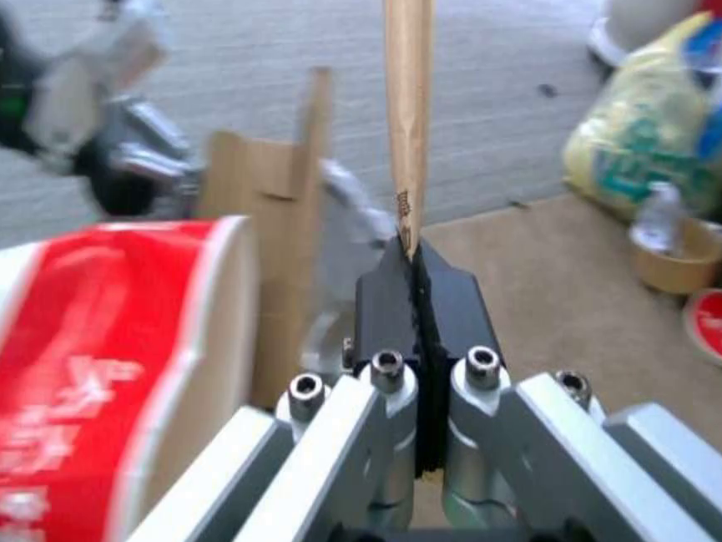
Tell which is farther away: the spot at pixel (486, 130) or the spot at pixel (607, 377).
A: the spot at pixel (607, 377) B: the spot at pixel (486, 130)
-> B
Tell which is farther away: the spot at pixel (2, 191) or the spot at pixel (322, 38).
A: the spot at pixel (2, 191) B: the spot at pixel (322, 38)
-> B
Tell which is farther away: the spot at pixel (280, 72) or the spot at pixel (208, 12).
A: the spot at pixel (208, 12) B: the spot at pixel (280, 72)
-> A
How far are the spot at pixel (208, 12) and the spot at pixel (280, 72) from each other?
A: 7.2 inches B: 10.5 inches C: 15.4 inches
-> C
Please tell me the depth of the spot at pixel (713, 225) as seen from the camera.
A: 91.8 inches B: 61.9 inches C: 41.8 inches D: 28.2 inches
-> D
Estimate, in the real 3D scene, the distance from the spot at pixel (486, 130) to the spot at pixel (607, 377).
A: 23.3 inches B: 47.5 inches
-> A
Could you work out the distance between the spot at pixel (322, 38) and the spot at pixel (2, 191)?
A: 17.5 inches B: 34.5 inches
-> B
